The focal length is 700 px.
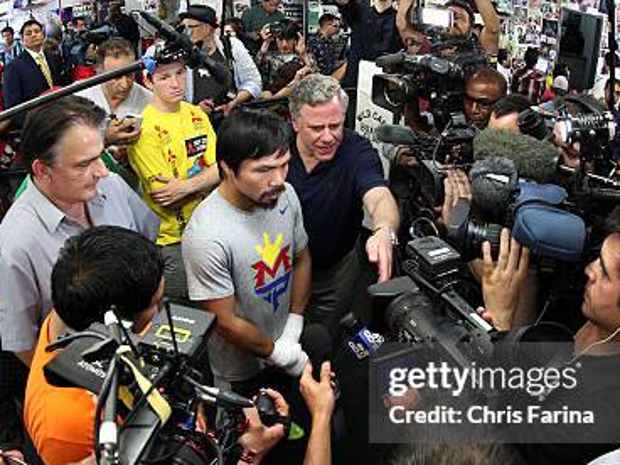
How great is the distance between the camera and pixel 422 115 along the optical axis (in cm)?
321

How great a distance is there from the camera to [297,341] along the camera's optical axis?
2.30m

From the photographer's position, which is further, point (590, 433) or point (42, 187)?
point (42, 187)

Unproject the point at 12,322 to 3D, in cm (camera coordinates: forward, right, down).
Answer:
(198, -86, 26)

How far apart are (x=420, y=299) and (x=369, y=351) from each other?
0.18 m

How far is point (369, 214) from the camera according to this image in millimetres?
2421

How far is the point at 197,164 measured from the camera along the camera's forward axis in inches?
118

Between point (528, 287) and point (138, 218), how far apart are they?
133 cm

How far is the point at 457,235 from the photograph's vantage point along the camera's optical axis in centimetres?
200

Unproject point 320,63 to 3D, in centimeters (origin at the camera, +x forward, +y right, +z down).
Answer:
(615, 9, -145)

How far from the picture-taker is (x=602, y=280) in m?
1.68

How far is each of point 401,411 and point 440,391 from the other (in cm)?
10

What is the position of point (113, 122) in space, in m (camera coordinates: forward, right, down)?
(2.85, -0.80, -0.45)

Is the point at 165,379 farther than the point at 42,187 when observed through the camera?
No

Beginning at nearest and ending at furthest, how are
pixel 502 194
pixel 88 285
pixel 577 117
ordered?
1. pixel 88 285
2. pixel 502 194
3. pixel 577 117

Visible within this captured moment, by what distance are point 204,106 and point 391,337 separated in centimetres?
262

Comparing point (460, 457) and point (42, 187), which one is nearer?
point (460, 457)

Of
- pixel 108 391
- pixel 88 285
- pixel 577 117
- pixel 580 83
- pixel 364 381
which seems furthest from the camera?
pixel 580 83

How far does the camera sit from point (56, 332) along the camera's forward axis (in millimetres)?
1592

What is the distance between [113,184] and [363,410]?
1.40m

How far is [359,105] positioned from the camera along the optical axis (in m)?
4.08

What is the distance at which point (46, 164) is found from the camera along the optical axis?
2.05 meters

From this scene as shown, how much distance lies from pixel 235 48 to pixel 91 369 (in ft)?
11.2
